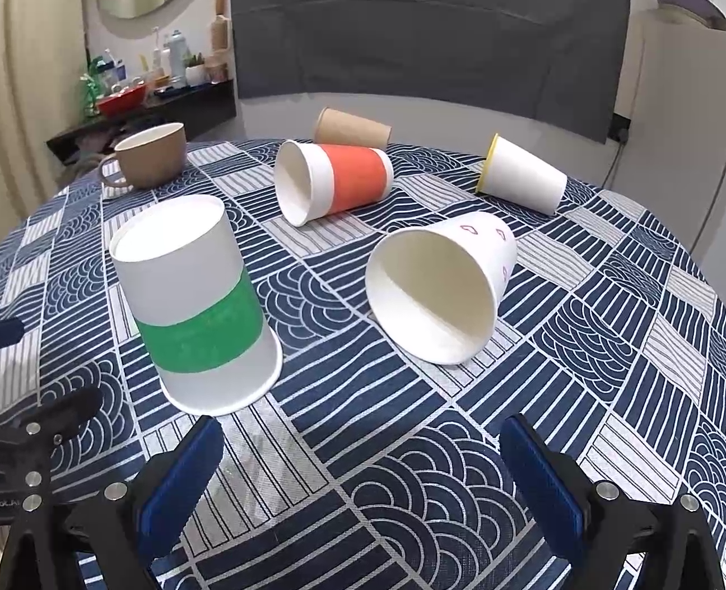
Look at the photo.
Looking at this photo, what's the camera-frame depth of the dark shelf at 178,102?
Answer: About 72.6cm.
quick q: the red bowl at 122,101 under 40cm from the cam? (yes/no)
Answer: No.
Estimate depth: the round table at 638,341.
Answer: About 20.7cm.
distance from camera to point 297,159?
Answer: About 27.9cm.
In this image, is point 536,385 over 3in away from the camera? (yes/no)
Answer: Yes.
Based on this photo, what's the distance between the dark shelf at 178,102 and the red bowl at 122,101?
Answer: About 22.7cm.
